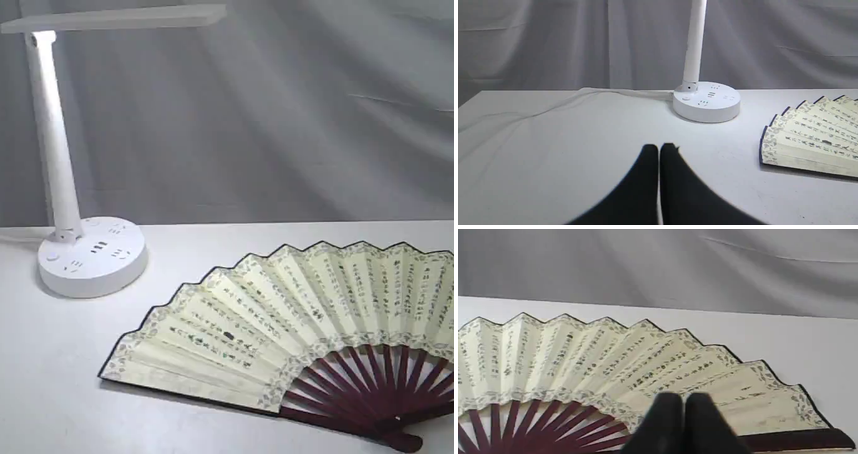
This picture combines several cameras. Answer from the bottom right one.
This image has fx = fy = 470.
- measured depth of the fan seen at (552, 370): 54.5 centimeters
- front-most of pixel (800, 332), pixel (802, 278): pixel (800, 332)
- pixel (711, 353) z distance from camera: 58.4 centimeters
